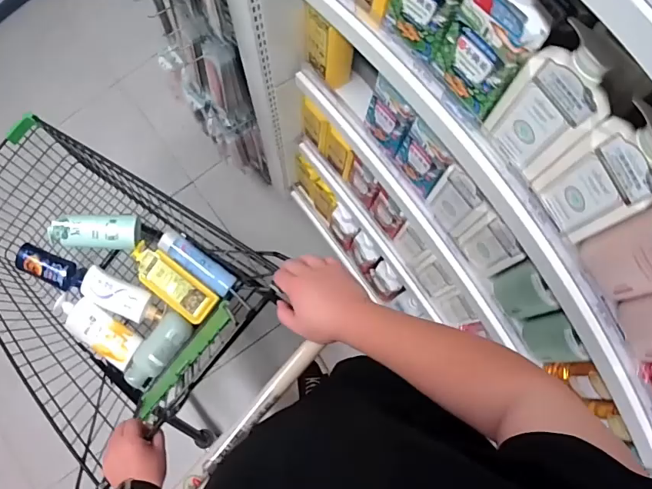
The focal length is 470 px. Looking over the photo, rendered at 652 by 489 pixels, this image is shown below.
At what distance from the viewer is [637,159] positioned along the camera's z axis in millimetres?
347

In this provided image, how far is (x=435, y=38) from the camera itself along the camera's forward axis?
0.507m

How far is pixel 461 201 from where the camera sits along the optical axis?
28.10 inches

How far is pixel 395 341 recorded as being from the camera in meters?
0.508

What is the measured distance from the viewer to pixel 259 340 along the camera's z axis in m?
1.627

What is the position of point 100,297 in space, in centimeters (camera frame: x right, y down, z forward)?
(-55.2, 12.0, 106.2)

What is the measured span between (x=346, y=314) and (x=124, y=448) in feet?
1.212

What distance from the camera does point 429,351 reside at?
1.558 feet

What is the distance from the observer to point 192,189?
170.0 centimetres

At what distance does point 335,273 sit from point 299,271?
0.049 metres

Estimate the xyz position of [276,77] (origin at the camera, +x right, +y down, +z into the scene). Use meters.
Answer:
(-0.095, -0.350, 0.938)

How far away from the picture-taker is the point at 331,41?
2.520ft

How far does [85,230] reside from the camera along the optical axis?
1082mm

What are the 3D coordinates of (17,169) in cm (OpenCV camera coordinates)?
(-73.5, -20.8, 95.7)
